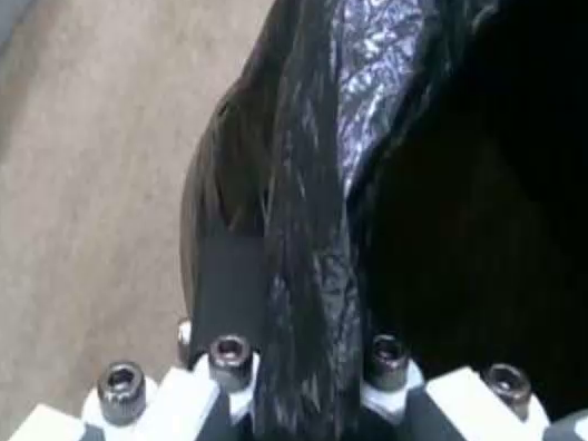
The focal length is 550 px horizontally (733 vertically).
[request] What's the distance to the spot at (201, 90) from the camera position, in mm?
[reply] Around 585mm.
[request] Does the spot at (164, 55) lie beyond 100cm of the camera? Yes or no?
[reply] no
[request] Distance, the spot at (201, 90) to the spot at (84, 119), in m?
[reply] They're about 0.128m apart.
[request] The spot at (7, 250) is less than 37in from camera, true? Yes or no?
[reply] yes
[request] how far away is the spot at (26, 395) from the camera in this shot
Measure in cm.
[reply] The spot at (26, 395) sits about 44.6cm away.
